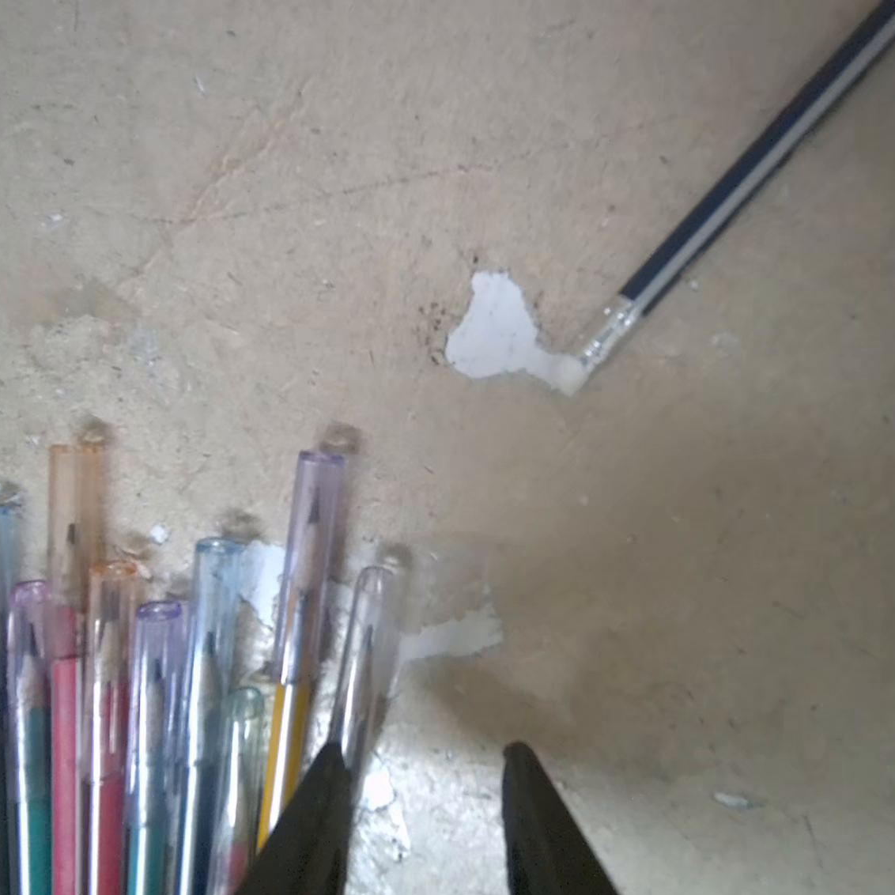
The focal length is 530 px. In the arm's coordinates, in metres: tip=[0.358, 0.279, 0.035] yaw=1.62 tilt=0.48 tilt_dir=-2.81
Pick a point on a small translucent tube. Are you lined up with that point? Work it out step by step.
Small translucent tube: at (237, 802)
Where the gripper would land: (439, 717)
Error right in the image ≈ -0.045 m
Error up in the image ≈ -0.018 m
Image right, in the arm's axes = (cos(yaw), sin(yaw)) = (cos(1.62), sin(1.62)) = (-0.049, 0.999)
Image up, in the arm's axes = (-sin(yaw), cos(yaw)) = (-0.999, -0.049)
Move = error right × image right + error up × image up = -0.045 × (-0.049, 0.999) + (-0.018) × (-0.999, -0.049) = (0.020, -0.044) m
Target = tip + move = (0.358, 0.279) + (0.020, -0.044) = (0.378, 0.235) m
Length of the move = √(0.020² + (-0.044)²) = 0.048 m
Lined up (within 0.02 m)? 0.048 ≥ 0.02, so no
